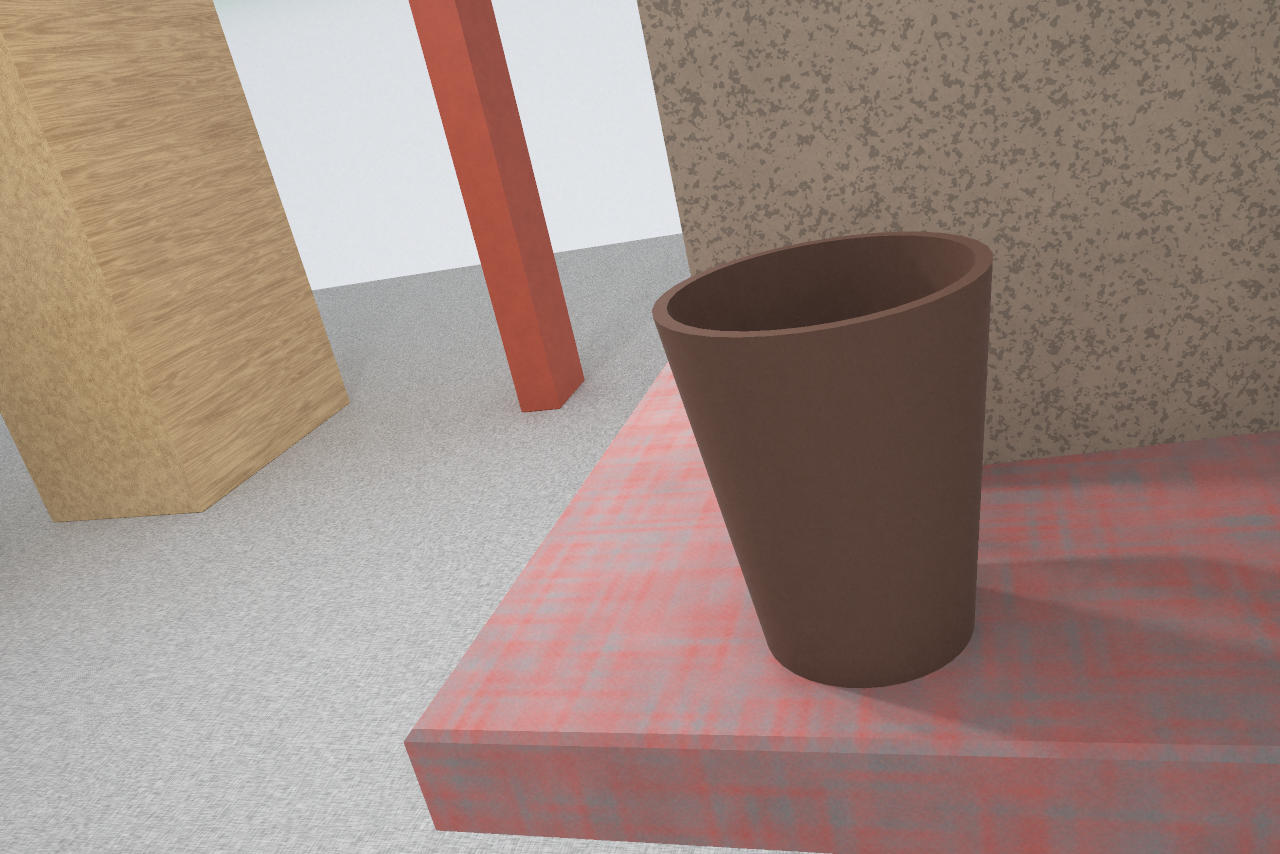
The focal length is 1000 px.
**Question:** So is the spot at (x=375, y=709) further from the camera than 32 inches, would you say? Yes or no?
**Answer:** yes

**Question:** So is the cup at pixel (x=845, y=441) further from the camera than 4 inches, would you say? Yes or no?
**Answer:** yes

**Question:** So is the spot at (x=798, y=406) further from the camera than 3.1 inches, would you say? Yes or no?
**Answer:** yes

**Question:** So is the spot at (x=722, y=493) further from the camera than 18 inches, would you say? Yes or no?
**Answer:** no

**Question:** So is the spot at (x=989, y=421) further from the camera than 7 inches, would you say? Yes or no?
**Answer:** yes

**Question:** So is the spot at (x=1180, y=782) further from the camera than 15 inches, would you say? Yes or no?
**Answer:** no

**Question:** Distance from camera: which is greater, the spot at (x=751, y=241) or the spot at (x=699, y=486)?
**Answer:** the spot at (x=699, y=486)

